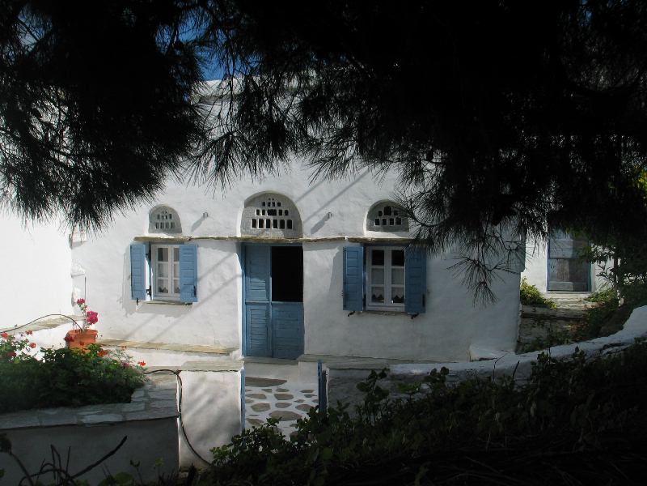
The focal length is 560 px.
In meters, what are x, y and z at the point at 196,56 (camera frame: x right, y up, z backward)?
(-0.68, 0.99, -2.95)

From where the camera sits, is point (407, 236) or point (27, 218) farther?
point (407, 236)

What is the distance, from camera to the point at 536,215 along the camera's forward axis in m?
3.07

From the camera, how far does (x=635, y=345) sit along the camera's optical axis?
393cm

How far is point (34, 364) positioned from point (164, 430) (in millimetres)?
1374

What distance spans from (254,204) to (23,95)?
6598mm

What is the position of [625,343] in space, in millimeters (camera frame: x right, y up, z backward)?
(2475, -825, -4551)

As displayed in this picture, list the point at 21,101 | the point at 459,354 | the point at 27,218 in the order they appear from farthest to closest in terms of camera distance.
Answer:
the point at 459,354 > the point at 27,218 > the point at 21,101

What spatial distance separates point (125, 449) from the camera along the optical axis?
14.6 feet

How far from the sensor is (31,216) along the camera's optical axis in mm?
3105

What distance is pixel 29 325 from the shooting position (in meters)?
9.02

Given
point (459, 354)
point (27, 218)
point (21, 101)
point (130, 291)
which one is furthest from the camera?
point (130, 291)

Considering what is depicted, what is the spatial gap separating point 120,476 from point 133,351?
7.97m

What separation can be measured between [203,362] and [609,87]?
4.67 meters

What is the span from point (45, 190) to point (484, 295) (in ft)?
8.85

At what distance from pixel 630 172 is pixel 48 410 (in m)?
4.44

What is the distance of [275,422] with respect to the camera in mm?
3350

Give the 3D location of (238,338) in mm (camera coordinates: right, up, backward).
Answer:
(-1406, -1595, -9242)

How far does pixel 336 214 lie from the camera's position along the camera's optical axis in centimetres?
871

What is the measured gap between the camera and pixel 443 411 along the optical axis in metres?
2.78

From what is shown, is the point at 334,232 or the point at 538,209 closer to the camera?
the point at 538,209

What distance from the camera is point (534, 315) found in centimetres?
1075

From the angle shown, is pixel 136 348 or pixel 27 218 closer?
pixel 27 218
